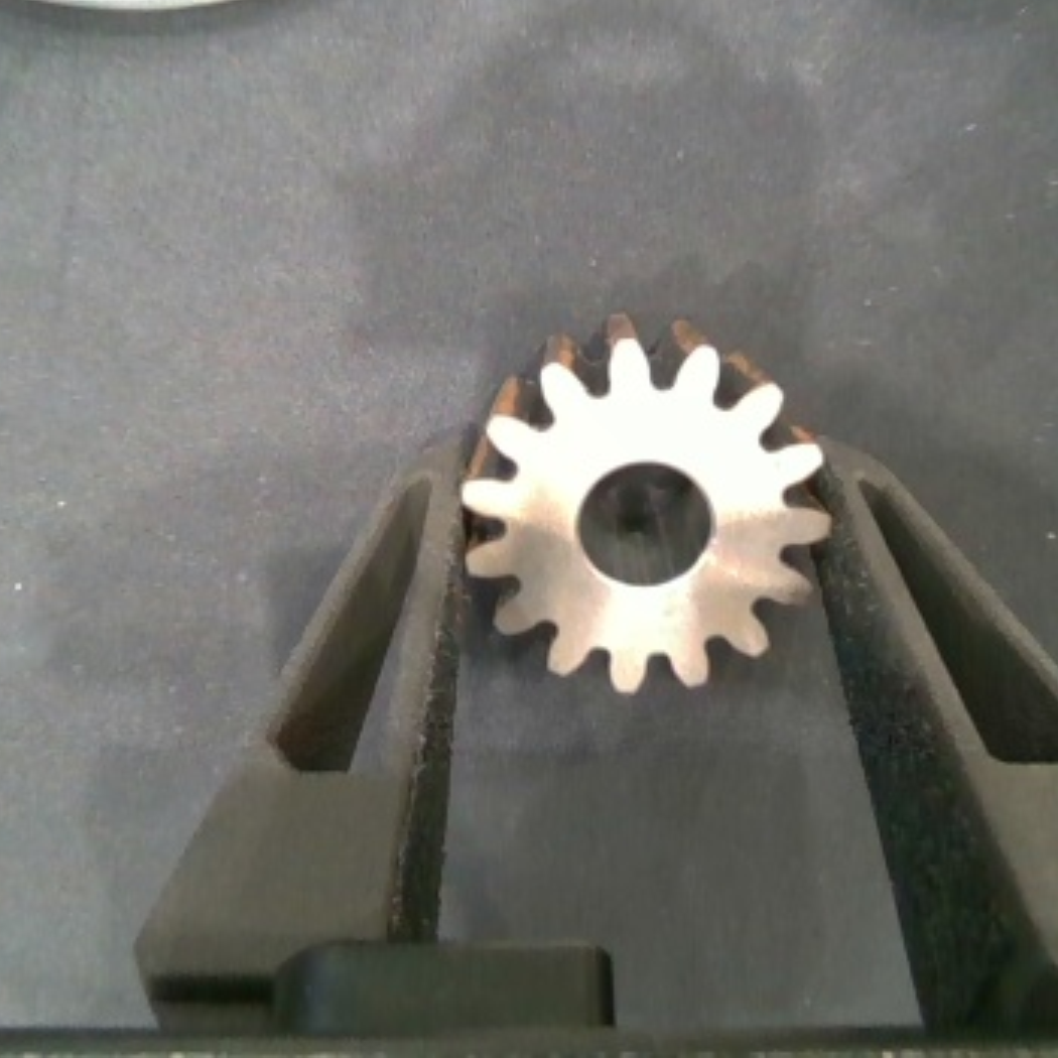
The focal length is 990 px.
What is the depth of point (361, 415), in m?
0.133
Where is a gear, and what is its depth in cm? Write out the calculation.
Pixel: (657, 427)
Opposite edges: (496, 411), (761, 597)
Size in pixels = sqrt((761 - 496)**2 + (597 - 411)**2) = 324 px
Physical size ~ 3.6 cm
Depth = focal length * physical size / size in pixels = 990 * 3.6 / 324 = 11.0 cm
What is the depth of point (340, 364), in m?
0.131
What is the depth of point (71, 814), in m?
0.155
